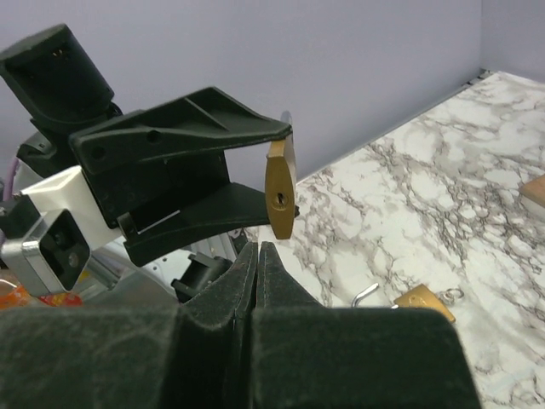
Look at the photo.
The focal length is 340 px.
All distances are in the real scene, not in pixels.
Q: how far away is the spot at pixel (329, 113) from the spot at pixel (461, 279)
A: 444 mm.
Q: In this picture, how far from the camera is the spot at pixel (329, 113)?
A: 758 mm.
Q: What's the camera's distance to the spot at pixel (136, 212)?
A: 242 mm.
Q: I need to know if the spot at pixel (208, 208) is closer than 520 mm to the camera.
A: Yep.
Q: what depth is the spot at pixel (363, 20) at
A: 667 mm.
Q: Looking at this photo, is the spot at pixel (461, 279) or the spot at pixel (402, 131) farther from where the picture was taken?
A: The spot at pixel (402, 131).
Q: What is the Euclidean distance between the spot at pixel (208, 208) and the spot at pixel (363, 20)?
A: 605 mm.
